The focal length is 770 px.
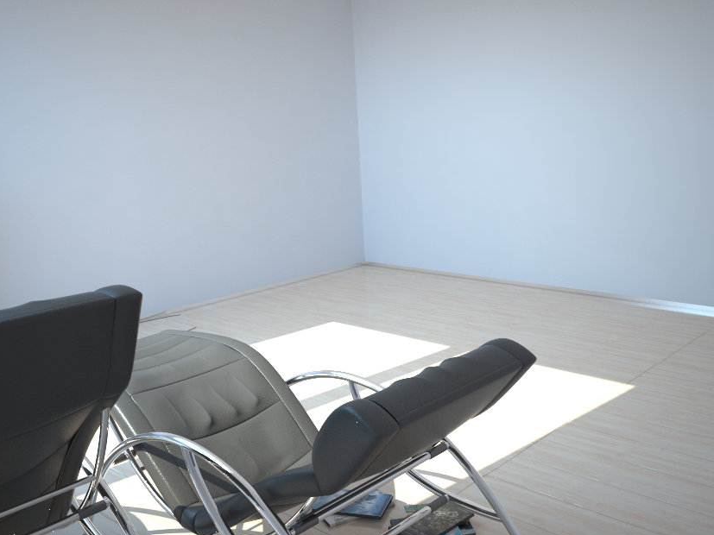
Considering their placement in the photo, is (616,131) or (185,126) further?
(185,126)

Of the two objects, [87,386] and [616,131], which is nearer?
[87,386]

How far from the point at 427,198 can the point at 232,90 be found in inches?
87.6

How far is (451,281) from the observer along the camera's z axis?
758cm

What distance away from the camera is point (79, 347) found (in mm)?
1992

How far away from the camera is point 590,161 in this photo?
6.52 m

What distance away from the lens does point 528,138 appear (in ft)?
22.7

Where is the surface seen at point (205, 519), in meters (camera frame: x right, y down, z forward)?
(-0.50, 0.83, 2.55)

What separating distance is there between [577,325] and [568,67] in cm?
227

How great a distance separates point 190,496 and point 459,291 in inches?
187

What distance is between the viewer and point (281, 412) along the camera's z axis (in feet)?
10.3

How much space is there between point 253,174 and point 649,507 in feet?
16.8

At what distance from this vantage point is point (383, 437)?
188 cm

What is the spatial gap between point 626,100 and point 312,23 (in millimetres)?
3259

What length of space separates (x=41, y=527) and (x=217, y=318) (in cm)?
435

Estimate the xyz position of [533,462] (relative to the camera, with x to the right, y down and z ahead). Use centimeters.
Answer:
(84, 94, 365)

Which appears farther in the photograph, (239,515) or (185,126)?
(185,126)

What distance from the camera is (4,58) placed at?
567 centimetres

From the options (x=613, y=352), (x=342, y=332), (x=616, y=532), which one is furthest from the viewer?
(x=342, y=332)

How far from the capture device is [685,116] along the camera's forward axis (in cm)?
590

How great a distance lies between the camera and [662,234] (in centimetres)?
620

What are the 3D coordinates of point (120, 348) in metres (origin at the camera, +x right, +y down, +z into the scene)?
(-0.64, 0.22, 2.09)

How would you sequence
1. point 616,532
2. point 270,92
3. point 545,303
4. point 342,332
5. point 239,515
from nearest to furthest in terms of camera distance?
point 239,515 → point 616,532 → point 342,332 → point 545,303 → point 270,92
